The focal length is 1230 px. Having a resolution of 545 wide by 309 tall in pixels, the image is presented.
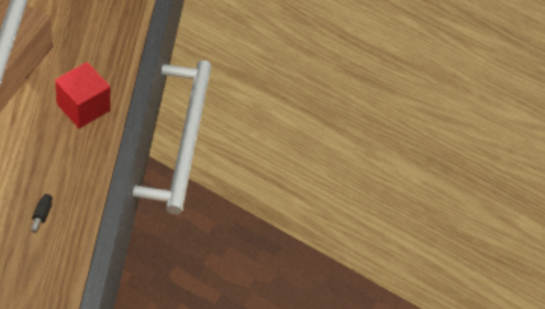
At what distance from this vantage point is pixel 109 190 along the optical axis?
2.638 feet

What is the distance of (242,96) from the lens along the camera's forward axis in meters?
2.49

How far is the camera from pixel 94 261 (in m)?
0.77

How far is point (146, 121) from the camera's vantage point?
86.2 centimetres
